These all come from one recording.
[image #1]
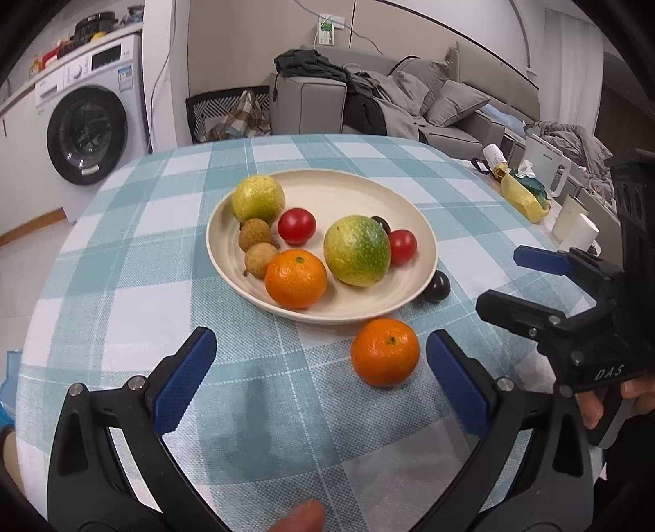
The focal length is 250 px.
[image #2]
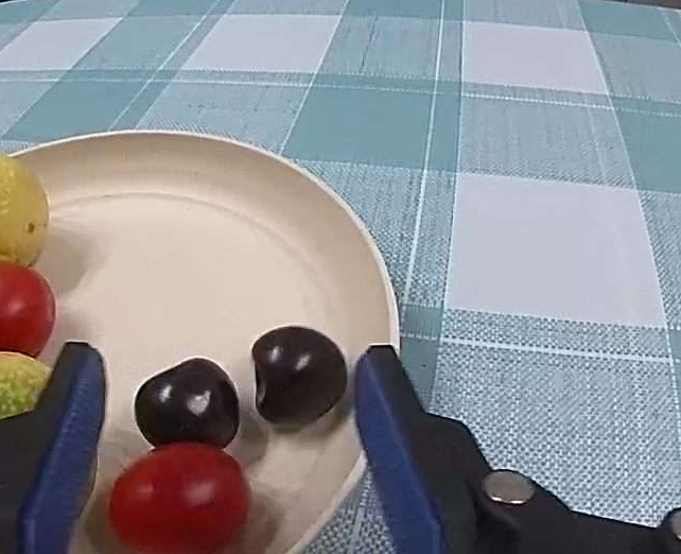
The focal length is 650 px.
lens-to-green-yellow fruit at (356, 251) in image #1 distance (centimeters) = 16.1
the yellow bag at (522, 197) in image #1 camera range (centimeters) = 48.6
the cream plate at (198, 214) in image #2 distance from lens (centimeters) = 23.1
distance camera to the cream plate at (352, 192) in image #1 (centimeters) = 27.7
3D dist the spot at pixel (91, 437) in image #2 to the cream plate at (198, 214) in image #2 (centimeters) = 13.6
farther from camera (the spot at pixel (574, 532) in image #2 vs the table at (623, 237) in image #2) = table at (623, 237) in image #2
